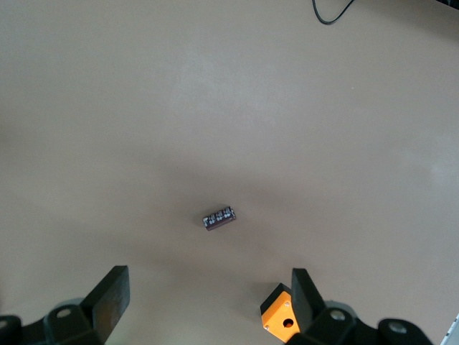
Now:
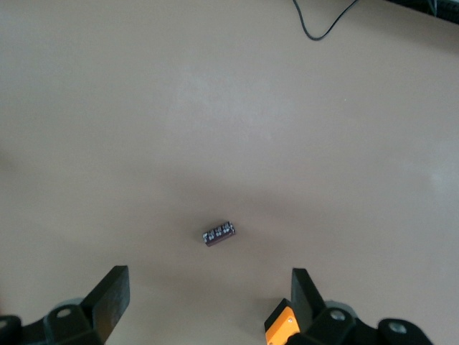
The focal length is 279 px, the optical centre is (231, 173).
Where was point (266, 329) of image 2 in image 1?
[262, 312]
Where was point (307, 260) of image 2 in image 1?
[305, 247]
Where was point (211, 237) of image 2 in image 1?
[211, 221]
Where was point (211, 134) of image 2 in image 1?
[215, 117]
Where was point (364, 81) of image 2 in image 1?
[373, 69]
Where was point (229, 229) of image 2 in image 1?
[230, 214]
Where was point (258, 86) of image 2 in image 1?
[265, 70]
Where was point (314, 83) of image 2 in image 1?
[322, 69]
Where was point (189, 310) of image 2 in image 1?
[187, 292]
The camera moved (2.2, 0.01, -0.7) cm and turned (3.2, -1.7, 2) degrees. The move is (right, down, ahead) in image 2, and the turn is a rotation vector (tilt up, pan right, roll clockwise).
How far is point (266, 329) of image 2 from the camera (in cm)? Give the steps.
In image 1: (262, 312)
Lens distortion: small
With the camera's turn undone = (262, 312) rotated by (-3.2, 1.7, -2) degrees = (277, 331)
Parallax in x = 277 - 266 = 11 px
Pixels from centre = 277 - 231 = 46 px
Depth = (focal length · move right - pixels from centre · move ahead) / parallax = (279 · 2.2 - 46 · (-0.7)) / 11 = (613.8 - (-32.2)) / 11 = 646 / 11 = 58.7 cm
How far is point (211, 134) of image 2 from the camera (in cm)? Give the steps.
In image 1: (215, 117)
Lens distortion: small
With the camera's turn undone = (215, 117) rotated by (-3.2, 1.7, -2) degrees = (222, 134)
Parallax in x = 222 - 211 = 11 px
Pixels from centre = 222 - 231 = -9 px
Depth = (focal length · move right - pixels from centre · move ahead) / parallax = (279 · 2.2 - (-9) · (-0.7)) / 11 = (613.8 - 6.3) / 11 = 607.5 / 11 = 55.2 cm
